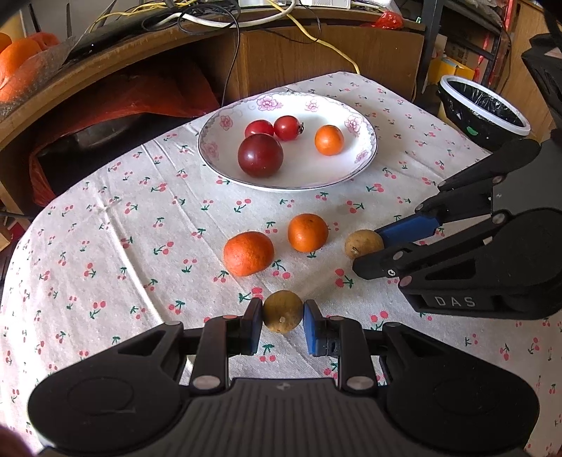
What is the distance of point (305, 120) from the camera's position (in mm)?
294

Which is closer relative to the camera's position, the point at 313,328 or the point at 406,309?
the point at 313,328

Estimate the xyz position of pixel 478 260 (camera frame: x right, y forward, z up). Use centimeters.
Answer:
(7.8, 8.3, -0.7)

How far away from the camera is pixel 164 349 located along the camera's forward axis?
0.072 metres

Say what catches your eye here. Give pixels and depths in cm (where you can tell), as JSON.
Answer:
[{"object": "small orange", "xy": [329, 140], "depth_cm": 24.1}, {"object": "small brown round fruit", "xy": [282, 315], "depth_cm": 14.1}, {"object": "flowered white plate", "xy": [288, 187]}, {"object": "dark plum", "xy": [260, 155], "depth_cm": 21.7}, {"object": "black lined bin", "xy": [484, 109]}]

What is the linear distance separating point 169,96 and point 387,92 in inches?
14.15

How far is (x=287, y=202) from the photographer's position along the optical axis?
234mm

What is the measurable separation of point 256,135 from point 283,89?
0.609 feet

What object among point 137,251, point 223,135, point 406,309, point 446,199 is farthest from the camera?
point 223,135

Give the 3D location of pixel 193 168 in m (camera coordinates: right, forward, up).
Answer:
(-0.094, 0.260, 0.080)

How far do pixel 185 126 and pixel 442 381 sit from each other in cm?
35.3

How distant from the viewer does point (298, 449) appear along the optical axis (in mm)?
39

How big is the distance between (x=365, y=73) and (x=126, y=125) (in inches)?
17.43

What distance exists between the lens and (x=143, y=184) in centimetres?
24.8

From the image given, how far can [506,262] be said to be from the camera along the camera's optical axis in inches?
2.78

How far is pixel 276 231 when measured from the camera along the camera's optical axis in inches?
8.48

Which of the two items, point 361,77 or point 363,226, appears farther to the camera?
point 361,77

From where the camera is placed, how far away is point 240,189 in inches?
9.60
